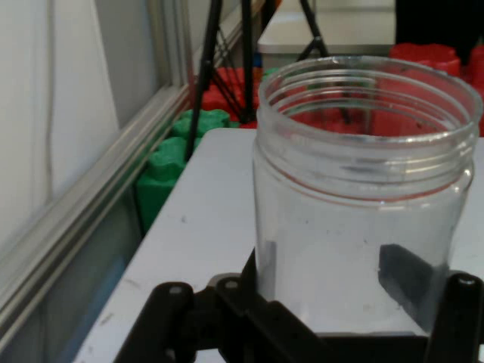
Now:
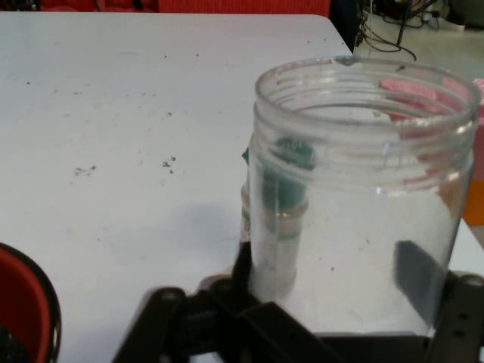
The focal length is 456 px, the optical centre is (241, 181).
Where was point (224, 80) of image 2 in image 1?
[468, 218]
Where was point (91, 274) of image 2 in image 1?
out of view
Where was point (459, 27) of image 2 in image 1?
out of view
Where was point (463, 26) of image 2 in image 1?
out of view
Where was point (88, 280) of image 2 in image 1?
out of view
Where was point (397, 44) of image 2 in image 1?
out of view
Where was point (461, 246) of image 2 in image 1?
out of view
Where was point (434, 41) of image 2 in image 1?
out of view
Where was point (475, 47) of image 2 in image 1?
out of view
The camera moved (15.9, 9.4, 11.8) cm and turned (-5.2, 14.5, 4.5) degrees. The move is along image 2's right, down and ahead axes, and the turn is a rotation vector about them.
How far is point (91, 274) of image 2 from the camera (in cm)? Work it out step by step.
Same point in image 1: out of view, so can't triangulate
Depth ≈ 30.7 cm
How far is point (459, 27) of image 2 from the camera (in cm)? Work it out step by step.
Same point in image 1: out of view, so can't triangulate
Depth ≈ 227.6 cm
